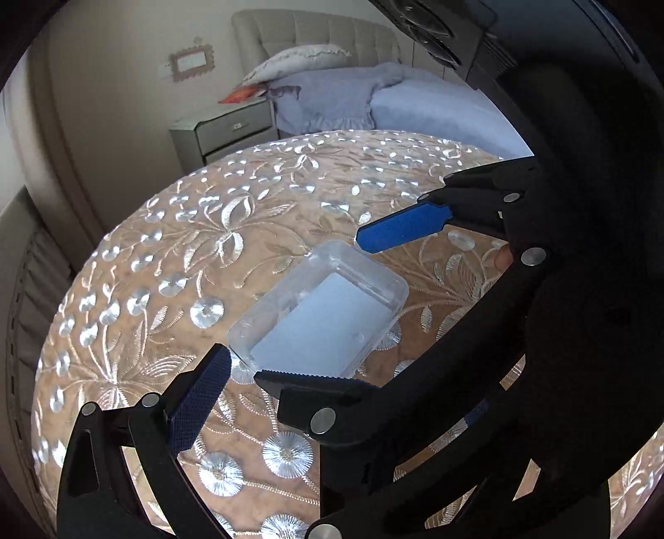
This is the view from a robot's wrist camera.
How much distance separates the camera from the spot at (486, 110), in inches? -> Roughly 33.2 inches.
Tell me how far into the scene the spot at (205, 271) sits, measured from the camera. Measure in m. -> Roughly 0.171 meters.
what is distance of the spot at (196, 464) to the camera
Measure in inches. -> Roughly 3.5 inches.
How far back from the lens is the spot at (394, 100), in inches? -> Roughly 32.0 inches.
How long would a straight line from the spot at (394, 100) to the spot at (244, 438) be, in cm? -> Roughly 109.4 centimeters.
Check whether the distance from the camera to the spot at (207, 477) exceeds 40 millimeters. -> Yes.
